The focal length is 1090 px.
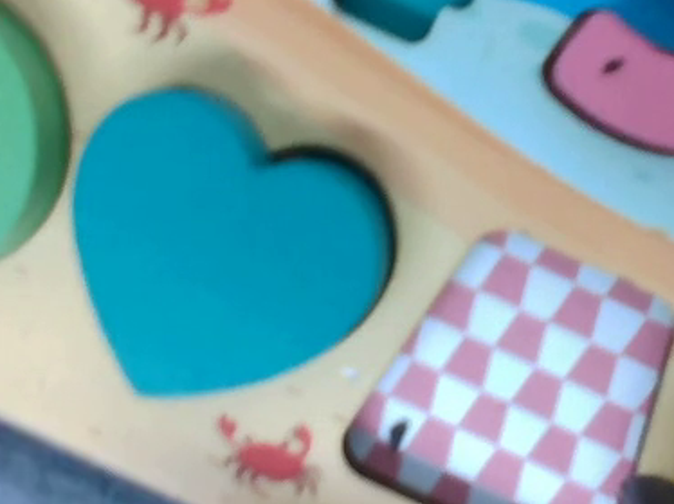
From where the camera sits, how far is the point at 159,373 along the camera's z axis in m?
0.105

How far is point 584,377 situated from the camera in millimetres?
104

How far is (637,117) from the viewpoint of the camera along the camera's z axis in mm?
95

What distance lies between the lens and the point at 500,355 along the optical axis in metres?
0.105

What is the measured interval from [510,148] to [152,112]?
0.033 metres

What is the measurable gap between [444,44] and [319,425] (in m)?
0.039

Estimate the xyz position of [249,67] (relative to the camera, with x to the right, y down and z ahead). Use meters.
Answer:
(-0.008, -0.017, 0.103)

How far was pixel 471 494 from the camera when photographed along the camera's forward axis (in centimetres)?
10.8

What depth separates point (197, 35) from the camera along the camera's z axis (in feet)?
0.341

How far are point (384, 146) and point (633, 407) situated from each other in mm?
35

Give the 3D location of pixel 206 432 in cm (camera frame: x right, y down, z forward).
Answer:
(-1.3, 1.8, 11.0)

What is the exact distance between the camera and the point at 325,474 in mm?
109

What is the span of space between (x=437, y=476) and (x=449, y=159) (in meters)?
0.032

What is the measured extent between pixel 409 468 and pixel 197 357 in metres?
0.024

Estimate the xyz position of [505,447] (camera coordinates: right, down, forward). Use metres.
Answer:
(0.017, 0.019, 0.107)

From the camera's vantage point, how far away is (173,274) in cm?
10.2

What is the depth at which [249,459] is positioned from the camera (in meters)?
0.110

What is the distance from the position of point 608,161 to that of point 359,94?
0.024 m
